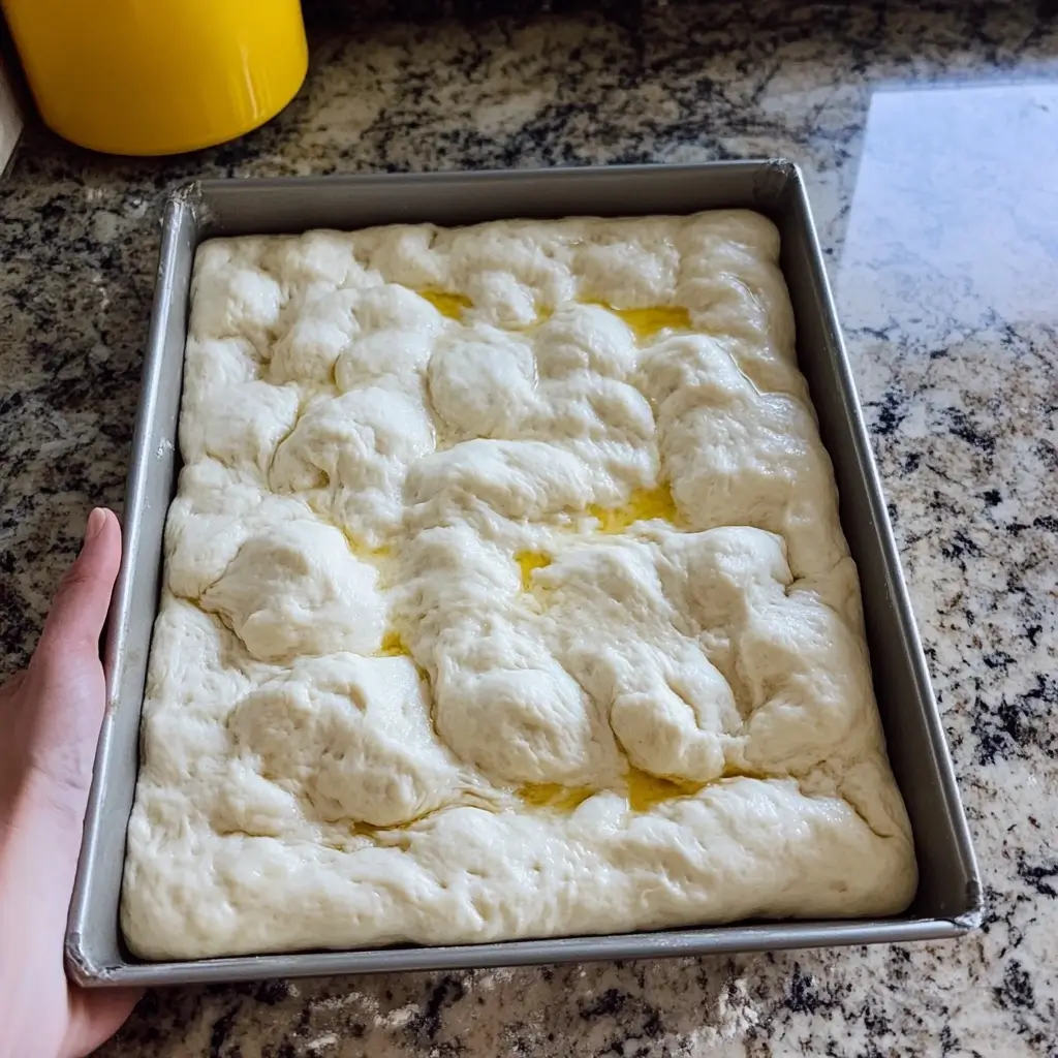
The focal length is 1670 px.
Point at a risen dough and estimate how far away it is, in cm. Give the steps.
Location: (502, 599)
Edge pixels: (389, 941), (617, 224)
Size in pixels = √((617 − 389)² + (941 − 224)²) = 752 px
Physical size ≈ 22.9 cm
Depth = focal length × physical size / size in pixels = 1670 × 22.9 / 752 = 50.9 cm
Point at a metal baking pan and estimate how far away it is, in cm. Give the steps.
Location: (860, 523)
Edge pixels: (135, 459), (923, 662)
Size in pixels = √((923 − 135)² + (662 − 459)²) = 814 px
Physical size ≈ 25.1 cm
Depth = focal length × physical size / size in pixels = 1670 × 25.1 / 814 = 51.5 cm
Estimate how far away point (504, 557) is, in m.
0.525
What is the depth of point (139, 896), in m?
0.464
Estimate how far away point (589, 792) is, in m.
0.488
